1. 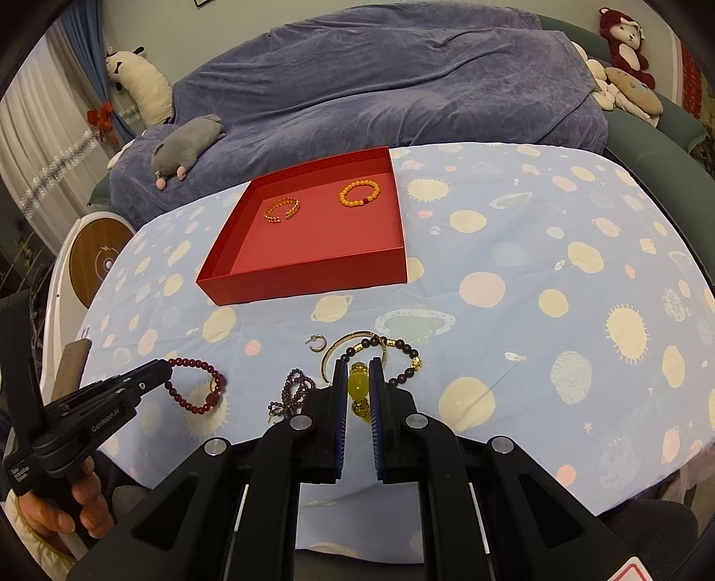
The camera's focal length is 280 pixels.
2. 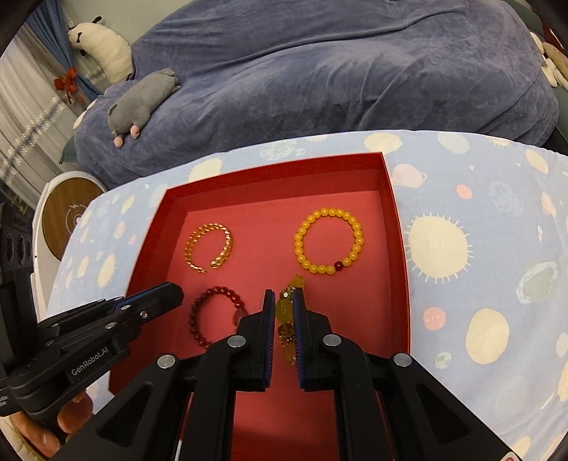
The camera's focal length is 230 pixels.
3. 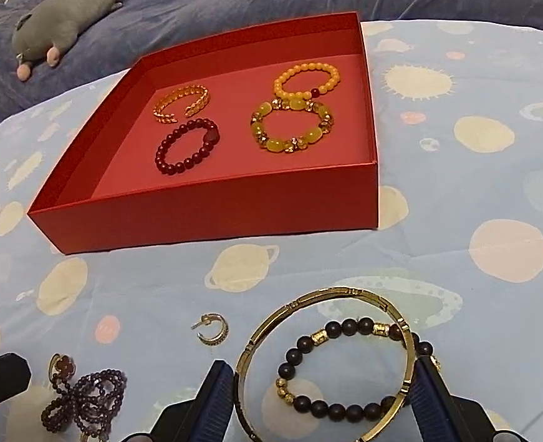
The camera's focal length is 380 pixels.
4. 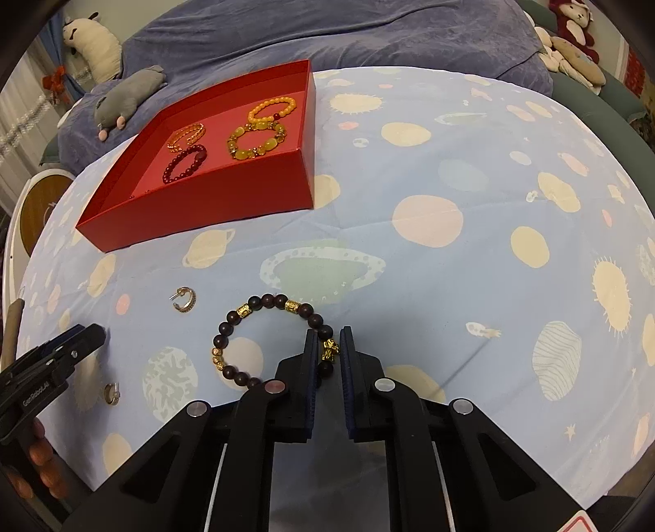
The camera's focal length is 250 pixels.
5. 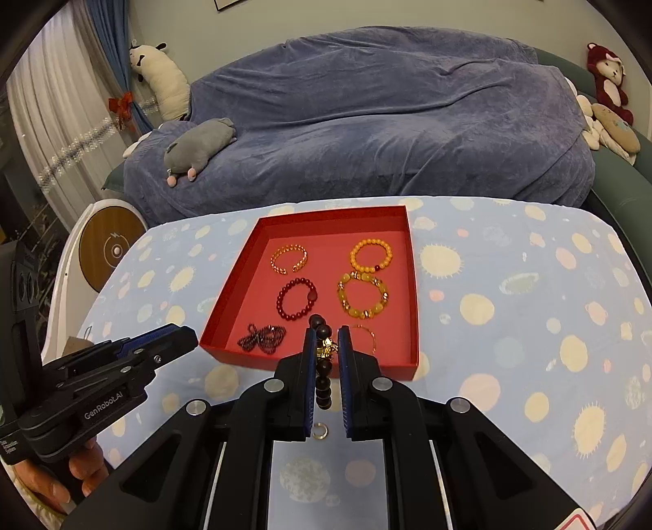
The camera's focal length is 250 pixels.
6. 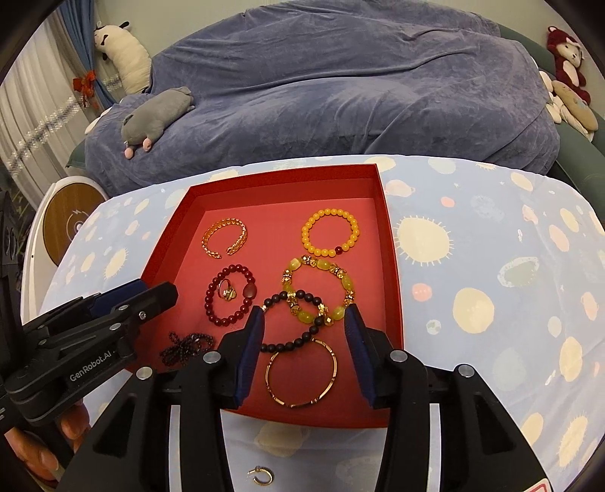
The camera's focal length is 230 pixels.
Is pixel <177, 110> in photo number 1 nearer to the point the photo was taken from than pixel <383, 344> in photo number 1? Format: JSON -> {"estimate": false}
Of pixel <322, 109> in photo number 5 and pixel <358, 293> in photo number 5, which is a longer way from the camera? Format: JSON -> {"estimate": "pixel <322, 109> in photo number 5"}
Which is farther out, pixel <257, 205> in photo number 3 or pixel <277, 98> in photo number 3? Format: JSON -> {"estimate": "pixel <277, 98> in photo number 3"}
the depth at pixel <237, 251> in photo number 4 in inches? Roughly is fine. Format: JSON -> {"estimate_in": 6}
